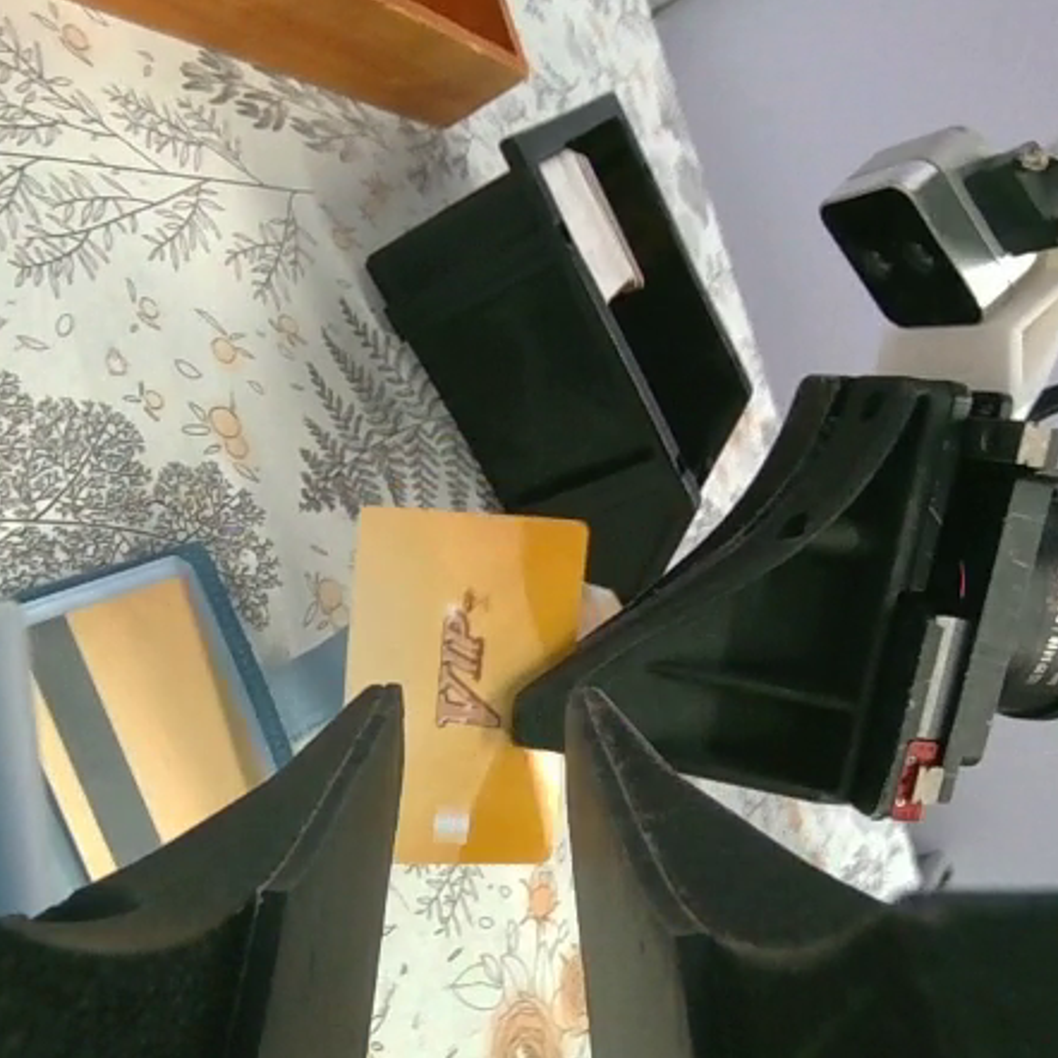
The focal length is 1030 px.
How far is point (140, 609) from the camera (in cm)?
24.2
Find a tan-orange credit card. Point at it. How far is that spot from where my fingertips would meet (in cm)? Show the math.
Where the fingertips would meet: at (485, 705), depth ≈ 14.9 cm
Tan-orange credit card: at (470, 578), depth ≈ 23.6 cm
Ahead = object depth − fingertip depth = 23.6 − 14.9 = 8.7 cm
Right of the fingertips ≈ -0.5 cm
Down from the fingertips ≈ -1.8 cm
Total distance = √(ahead² + right² + down²) = √(8.7² + (-0.5)² + (-1.8)²) = 8.9 cm
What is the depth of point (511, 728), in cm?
24.4
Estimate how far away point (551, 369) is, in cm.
36.8
